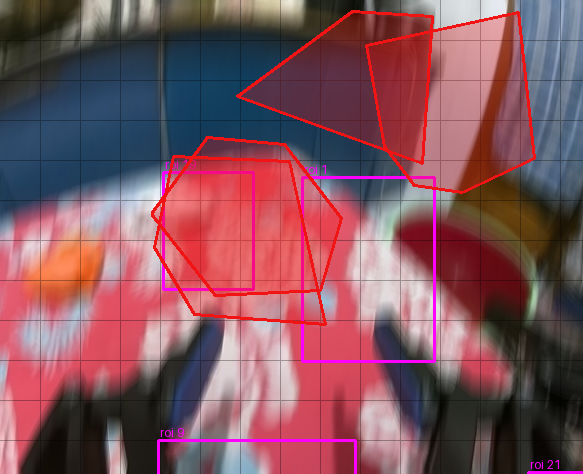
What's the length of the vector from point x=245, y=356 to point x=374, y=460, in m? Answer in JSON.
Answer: {"result_m": 0.120}
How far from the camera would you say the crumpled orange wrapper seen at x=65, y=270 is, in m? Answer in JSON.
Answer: {"result_m": 0.203}
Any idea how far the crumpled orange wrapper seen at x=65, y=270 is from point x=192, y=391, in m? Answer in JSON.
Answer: {"result_m": 0.220}
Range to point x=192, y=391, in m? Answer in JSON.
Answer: {"result_m": 0.078}
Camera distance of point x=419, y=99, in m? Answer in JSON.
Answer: {"result_m": 1.102}
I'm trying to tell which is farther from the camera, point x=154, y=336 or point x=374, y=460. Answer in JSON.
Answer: {"result": "point x=154, y=336"}
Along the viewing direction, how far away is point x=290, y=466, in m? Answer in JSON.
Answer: {"result_m": 0.135}
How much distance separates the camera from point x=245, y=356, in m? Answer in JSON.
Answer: {"result_m": 0.196}
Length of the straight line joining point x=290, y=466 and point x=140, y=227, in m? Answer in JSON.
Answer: {"result_m": 0.281}
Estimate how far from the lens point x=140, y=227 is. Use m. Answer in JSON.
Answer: {"result_m": 0.296}
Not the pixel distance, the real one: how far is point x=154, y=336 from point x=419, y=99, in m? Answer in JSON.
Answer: {"result_m": 1.341}
